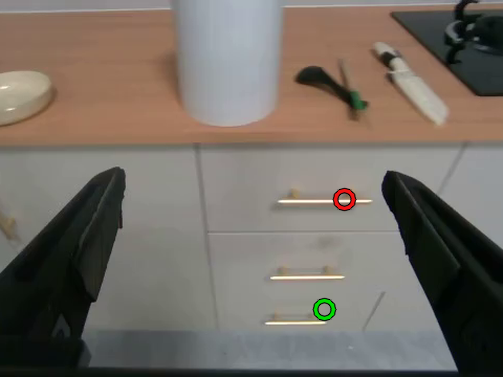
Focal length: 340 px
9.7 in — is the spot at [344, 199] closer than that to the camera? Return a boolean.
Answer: false
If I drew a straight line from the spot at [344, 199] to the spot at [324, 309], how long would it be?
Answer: 15.3 in
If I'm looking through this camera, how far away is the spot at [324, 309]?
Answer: 32.4 in
